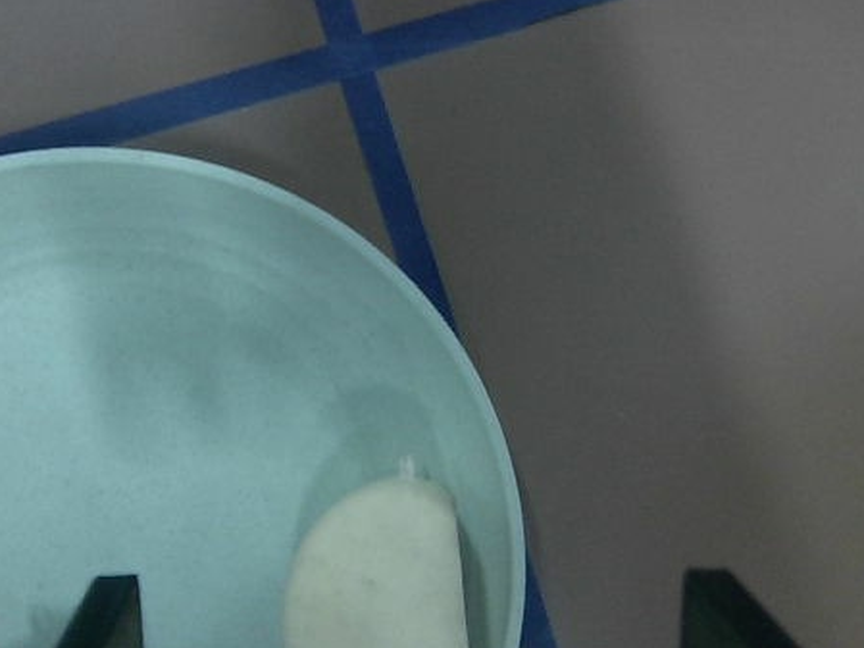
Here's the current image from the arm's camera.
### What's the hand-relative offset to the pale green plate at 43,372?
The displacement from the fingertips to the pale green plate at 43,372 in the end-effector frame is 8.5 cm left, 2.7 cm up and 6.4 cm forward.

